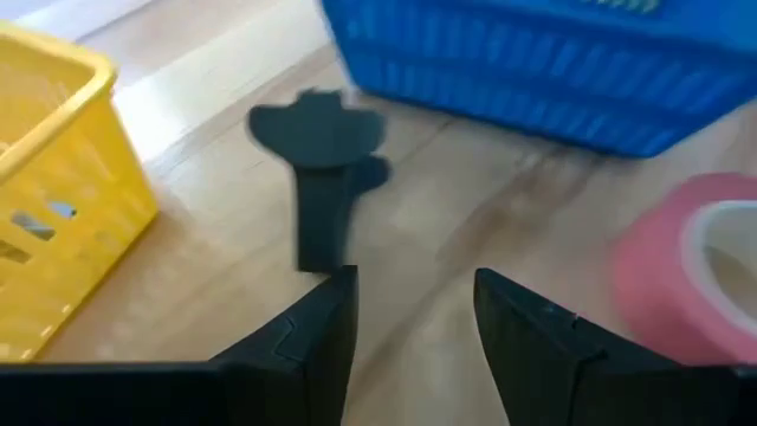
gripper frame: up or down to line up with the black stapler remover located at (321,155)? up
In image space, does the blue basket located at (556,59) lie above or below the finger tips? above
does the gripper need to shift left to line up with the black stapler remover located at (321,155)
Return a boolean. true
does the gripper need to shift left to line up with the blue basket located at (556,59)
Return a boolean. false
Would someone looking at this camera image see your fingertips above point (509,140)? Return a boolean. false
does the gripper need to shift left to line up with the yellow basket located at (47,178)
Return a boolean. true
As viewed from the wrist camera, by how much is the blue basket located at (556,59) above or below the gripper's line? 6.1 centimeters up
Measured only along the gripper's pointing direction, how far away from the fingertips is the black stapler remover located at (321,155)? approximately 0.9 centimeters
